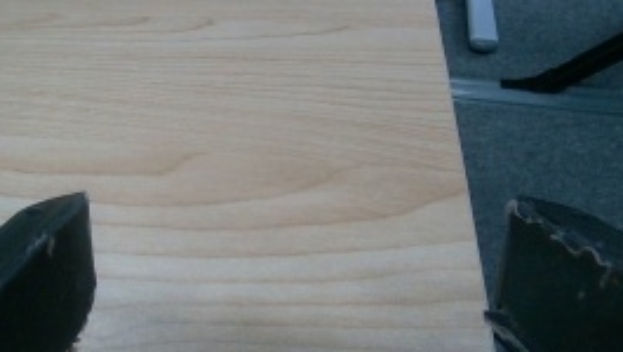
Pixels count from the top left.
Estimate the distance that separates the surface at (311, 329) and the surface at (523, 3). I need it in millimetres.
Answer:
Somewhere around 1562 millimetres.
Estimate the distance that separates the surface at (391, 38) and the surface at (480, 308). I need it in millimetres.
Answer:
Somewhere around 151 millimetres.
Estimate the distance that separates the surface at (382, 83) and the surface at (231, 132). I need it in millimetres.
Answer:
Somewhere around 71 millimetres.
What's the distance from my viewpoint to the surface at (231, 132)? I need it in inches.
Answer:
Depth: 7.8 inches.
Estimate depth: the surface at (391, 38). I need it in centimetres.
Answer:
25.6 centimetres or so.
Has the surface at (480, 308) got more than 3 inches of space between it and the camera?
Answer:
yes
